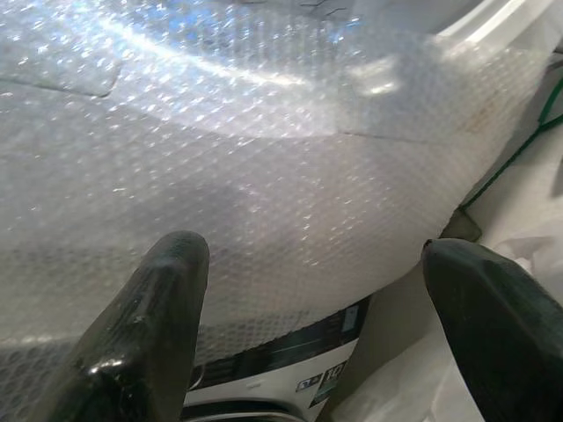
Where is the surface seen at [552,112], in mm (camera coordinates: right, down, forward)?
(320, -123, 412)

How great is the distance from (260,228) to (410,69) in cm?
16.1

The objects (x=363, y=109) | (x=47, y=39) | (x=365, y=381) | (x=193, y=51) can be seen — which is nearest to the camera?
(x=47, y=39)

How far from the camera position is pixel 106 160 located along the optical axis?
0.194m

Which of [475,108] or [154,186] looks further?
[475,108]

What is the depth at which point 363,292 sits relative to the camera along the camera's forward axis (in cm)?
41.3

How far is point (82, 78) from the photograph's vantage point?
0.171 metres

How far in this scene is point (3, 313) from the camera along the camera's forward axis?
0.727 feet

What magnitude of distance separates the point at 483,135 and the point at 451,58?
99mm

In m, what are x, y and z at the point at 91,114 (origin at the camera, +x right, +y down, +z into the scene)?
(-0.097, -0.052, 0.179)

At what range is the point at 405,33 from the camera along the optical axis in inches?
10.03

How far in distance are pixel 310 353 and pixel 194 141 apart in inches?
14.41

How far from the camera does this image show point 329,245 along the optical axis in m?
0.305

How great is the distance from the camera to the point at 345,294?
0.387 meters

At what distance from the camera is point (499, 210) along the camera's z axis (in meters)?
0.466

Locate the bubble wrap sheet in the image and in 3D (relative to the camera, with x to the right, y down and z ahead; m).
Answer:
[265,177], at (-0.011, -0.026, 0.236)

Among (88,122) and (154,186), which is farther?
(154,186)

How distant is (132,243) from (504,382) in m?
0.216
